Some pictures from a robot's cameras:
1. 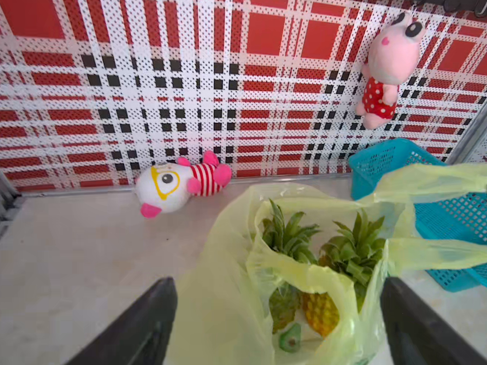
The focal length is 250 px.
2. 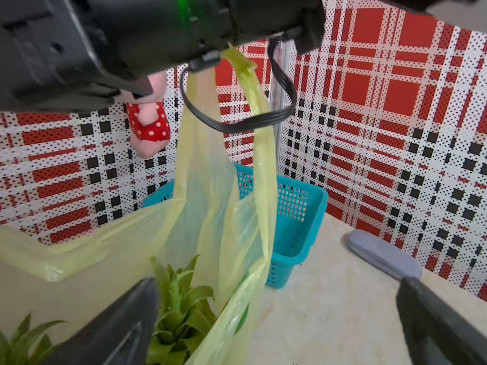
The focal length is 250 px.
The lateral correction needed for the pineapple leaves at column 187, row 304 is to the left.
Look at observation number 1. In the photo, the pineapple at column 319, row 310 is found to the right of the gripper.
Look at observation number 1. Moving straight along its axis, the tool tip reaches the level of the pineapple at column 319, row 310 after 169 mm.
